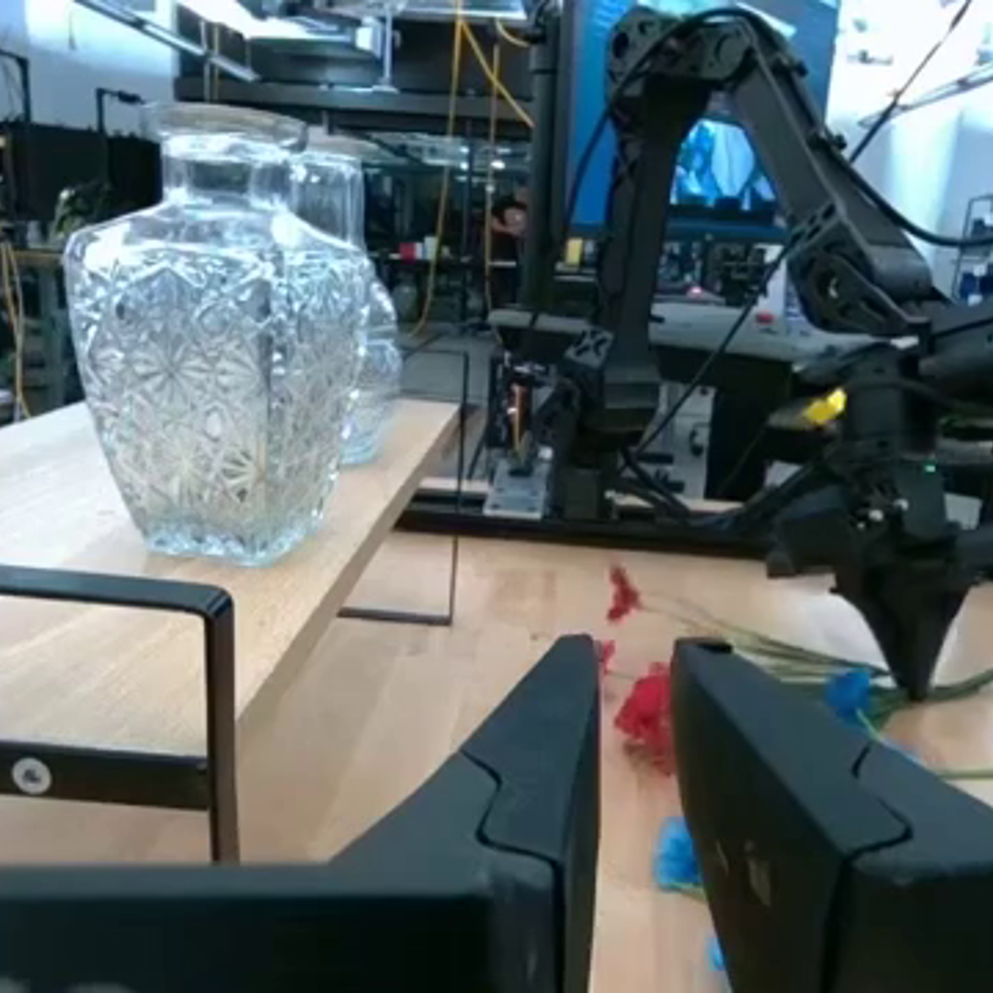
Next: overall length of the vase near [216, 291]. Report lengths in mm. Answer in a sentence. Tip to tip, the vase near [216, 291] measures about 133 mm.
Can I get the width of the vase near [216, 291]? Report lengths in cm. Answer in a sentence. From the image, the width of the vase near [216, 291] is estimated at 8.4 cm.
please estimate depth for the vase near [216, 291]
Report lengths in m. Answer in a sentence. The depth of the vase near [216, 291] is 0.246 m.
